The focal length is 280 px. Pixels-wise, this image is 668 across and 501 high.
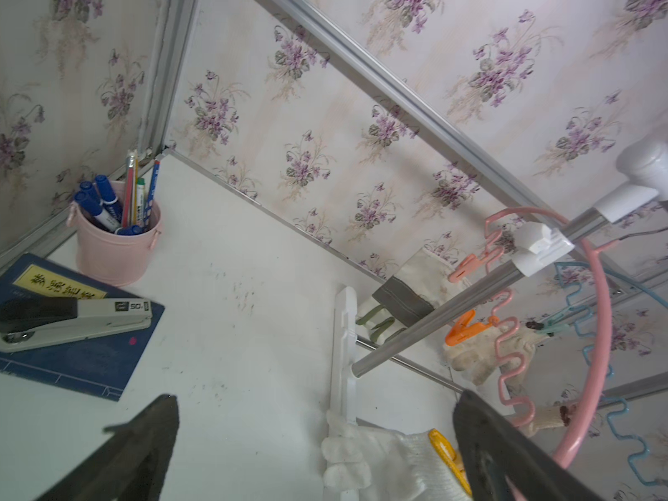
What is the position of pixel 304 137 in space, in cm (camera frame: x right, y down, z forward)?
(-7.0, -24.2, 64.0)

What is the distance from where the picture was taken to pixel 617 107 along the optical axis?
1.875 ft

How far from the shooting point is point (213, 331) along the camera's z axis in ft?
1.48

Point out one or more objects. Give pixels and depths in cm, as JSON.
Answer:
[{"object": "stapler", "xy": [68, 323], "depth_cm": 30.7}]

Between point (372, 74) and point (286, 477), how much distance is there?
2.063ft

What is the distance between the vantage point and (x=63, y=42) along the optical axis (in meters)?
0.33

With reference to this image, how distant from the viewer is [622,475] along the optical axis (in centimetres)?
68.2

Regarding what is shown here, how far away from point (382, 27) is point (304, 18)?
0.471 feet

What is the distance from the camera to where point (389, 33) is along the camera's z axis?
0.52 m

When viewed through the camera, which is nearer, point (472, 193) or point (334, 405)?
point (334, 405)

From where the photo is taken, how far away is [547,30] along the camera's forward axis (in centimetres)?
50.5

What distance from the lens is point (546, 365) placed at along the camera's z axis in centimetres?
89.9

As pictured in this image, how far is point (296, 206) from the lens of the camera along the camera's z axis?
741mm

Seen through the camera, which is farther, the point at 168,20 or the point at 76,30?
the point at 168,20

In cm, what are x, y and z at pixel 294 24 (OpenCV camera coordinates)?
(-7.5, -39.2, 51.1)

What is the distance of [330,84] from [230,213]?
13.20 inches

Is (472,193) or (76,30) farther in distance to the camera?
(472,193)

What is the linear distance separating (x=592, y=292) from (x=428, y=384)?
0.56 meters
